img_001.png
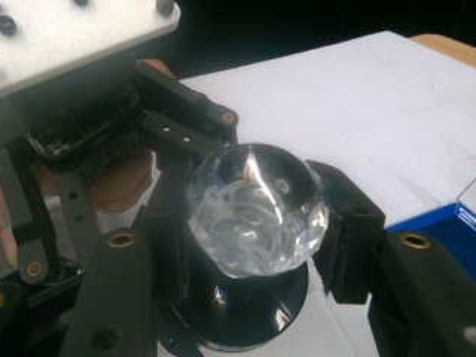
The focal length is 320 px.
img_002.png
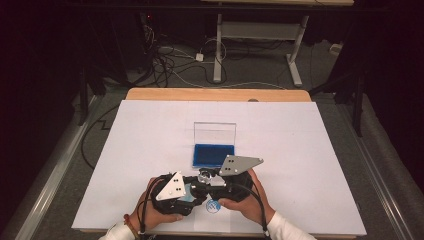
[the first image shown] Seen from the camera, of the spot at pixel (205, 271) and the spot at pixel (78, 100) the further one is the spot at pixel (78, 100).
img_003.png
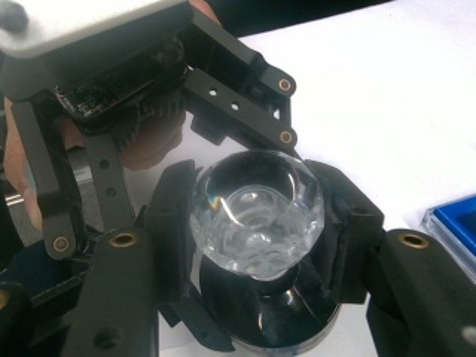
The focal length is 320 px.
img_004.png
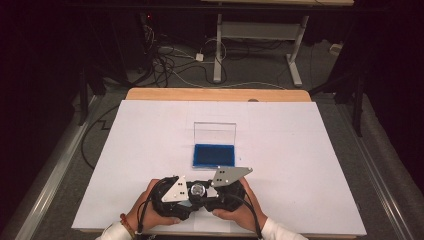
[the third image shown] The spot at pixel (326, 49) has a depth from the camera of 36.9 cm.
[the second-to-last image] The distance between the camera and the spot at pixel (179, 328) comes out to 16.8 cm.
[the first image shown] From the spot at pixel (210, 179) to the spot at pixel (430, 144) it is 30.0 cm.
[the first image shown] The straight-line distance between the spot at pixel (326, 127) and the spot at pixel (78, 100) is 25.6 cm.
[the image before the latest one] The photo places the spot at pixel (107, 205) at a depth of 11.1 cm.
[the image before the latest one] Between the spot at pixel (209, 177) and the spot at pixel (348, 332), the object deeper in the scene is the spot at pixel (348, 332).
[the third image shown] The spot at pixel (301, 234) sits 8.0 cm from the camera.
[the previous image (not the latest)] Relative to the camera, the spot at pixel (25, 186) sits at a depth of 11.6 cm.
